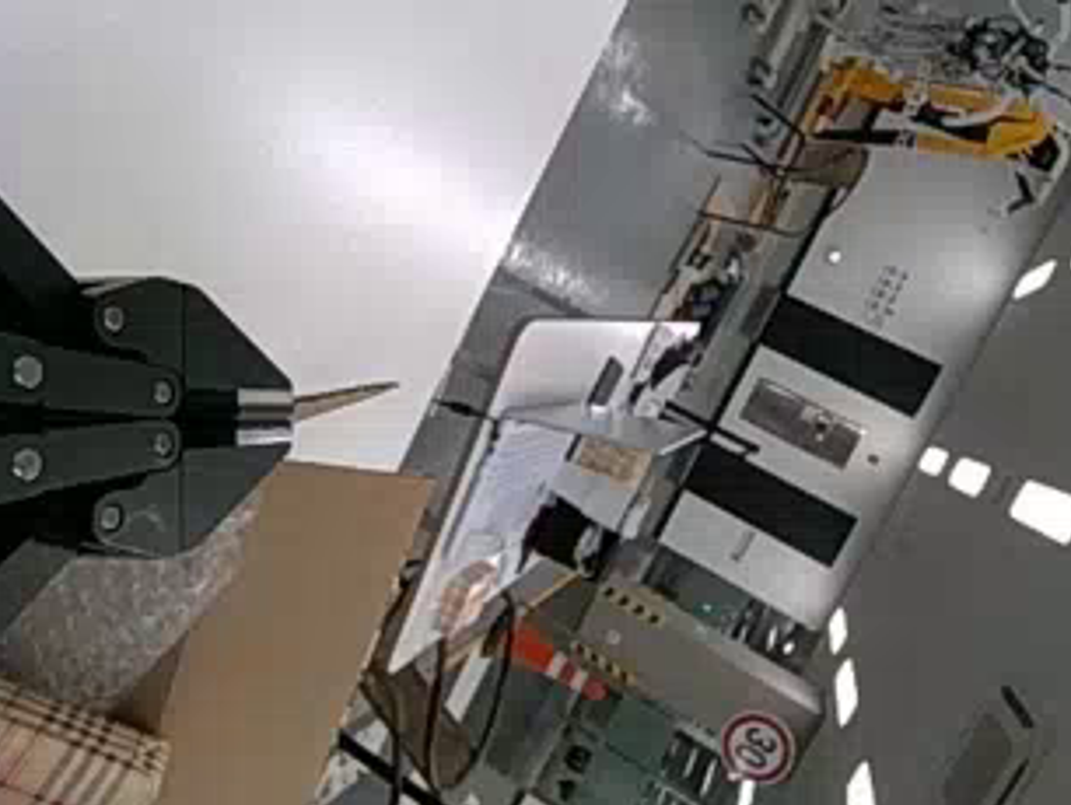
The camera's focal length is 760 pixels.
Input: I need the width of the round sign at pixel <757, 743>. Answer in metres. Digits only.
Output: 0.432
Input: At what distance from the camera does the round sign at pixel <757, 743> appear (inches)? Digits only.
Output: 185.4
